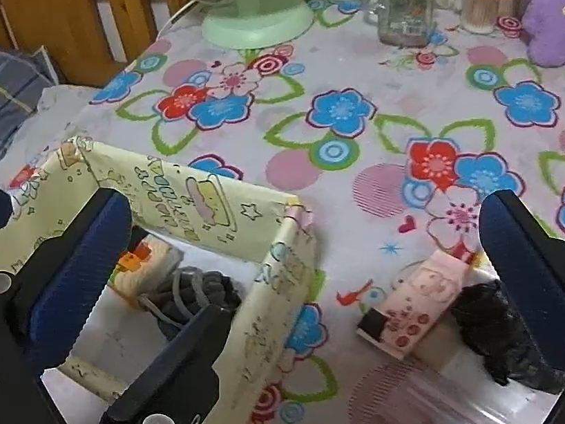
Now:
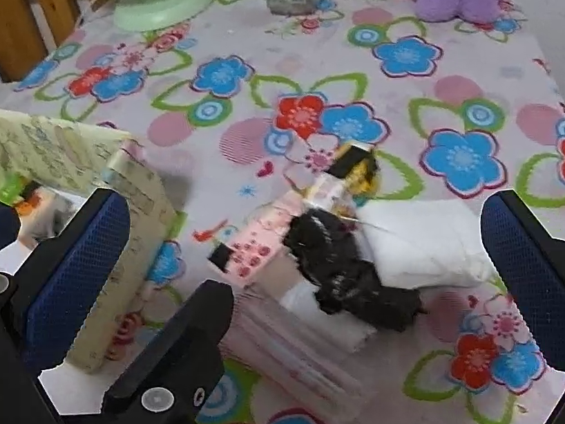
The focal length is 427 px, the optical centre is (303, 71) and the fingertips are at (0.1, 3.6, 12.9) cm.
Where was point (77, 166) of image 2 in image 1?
[205, 220]
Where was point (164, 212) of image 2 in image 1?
[310, 274]
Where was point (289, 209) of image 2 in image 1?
[442, 273]
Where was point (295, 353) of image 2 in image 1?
out of view
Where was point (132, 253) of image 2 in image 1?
[283, 326]
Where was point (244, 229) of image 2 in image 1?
[394, 293]
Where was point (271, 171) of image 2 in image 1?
[414, 227]
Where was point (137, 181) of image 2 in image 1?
[298, 250]
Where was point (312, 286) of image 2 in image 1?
[478, 356]
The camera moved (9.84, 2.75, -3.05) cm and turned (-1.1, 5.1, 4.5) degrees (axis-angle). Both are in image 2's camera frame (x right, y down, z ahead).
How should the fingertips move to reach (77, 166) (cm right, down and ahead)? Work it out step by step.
Same point in image 1: (205, 220)
Lens distortion: too large to triangulate
Estimated depth: about 30.3 cm
Right of the camera: about -18.2 cm
Down from the camera: about 7.6 cm
Offset = (right, down, depth) - fingertips = (-18.2, 7.6, 30.3) - (0.1, 3.6, 12.9) = (-18.3, 4.0, 17.4) cm
If I closed now, would that point be between the fingertips? no
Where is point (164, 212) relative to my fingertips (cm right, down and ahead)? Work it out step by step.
Same point in image 1: (310, 274)
Lens distortion: too large to triangulate
Estimated depth: about 30.4 cm
Right of the camera: about -10.7 cm
Down from the camera: about 10.8 cm
Offset = (right, down, depth) - fingertips = (-10.7, 10.8, 30.4) - (0.1, 3.6, 12.9) = (-10.8, 7.2, 17.5) cm
If I closed now, would that point be between the fingertips? no
